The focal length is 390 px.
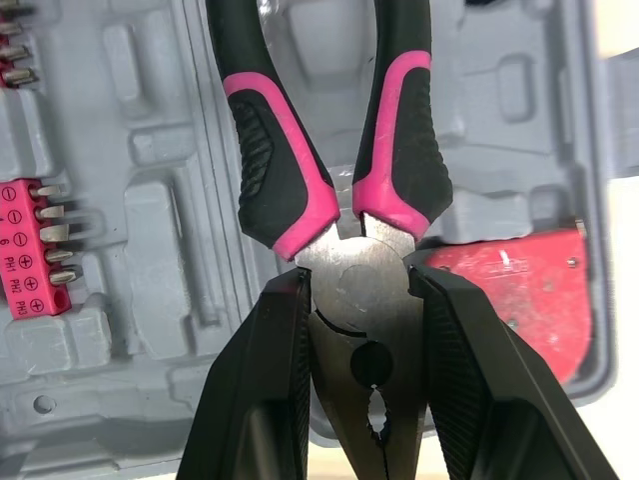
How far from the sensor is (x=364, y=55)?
0.140 metres

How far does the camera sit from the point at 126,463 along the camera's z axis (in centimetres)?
14.1

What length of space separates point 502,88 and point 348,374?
0.119m

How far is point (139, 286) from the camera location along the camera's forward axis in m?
0.138

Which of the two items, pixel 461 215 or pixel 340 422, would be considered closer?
pixel 340 422

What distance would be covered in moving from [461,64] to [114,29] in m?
0.122

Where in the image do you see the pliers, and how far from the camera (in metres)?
(399,141), 0.081 metres

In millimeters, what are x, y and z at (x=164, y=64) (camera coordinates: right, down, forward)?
(-54, -61, 135)

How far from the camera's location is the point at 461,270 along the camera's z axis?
137mm

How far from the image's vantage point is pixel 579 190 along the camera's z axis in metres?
0.143

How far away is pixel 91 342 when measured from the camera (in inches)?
5.36

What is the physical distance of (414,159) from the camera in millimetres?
82

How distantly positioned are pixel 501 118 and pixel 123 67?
0.136 m

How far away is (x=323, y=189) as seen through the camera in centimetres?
8.3

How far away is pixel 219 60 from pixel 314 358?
6.7cm

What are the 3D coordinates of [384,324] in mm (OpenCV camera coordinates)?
(14, 17, 81)

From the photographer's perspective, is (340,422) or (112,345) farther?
(112,345)
